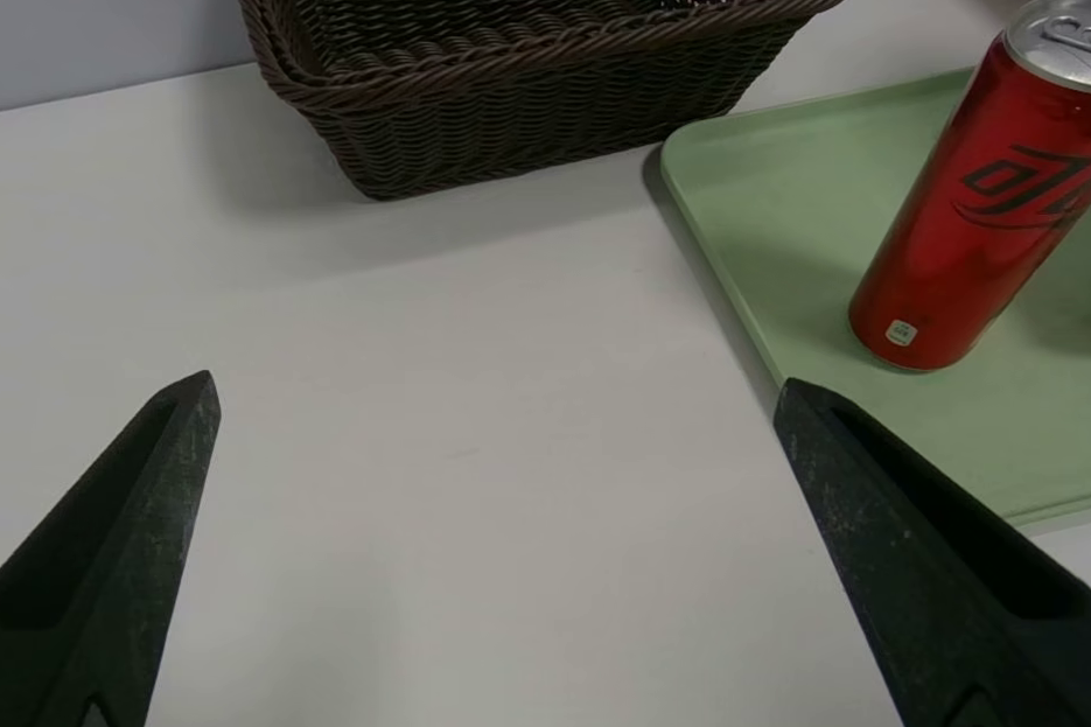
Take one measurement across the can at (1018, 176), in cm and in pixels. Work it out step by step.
Physical span ≈ 5.7 cm
Edge pixels: (950, 120), (1074, 223)
Span in pixels = √((1074 - 950)² + (223 - 120)²) = 161 px
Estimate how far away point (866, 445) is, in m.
0.102
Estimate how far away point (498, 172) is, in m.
0.436
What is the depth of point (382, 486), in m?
0.342
